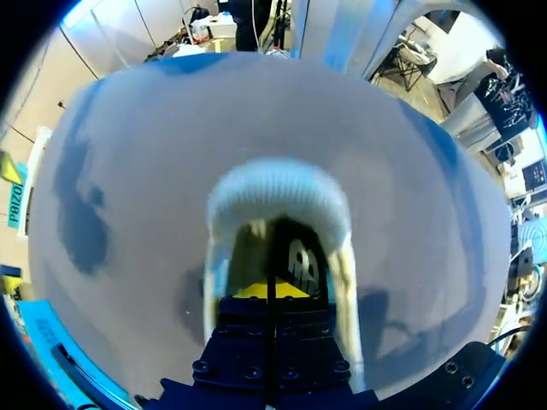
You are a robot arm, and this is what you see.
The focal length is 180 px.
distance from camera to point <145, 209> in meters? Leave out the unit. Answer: 0.164
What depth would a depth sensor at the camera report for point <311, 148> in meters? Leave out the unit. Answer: 0.178
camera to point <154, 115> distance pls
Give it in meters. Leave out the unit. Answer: 0.185
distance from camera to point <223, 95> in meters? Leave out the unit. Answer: 0.190
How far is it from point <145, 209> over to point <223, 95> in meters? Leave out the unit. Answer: 0.166
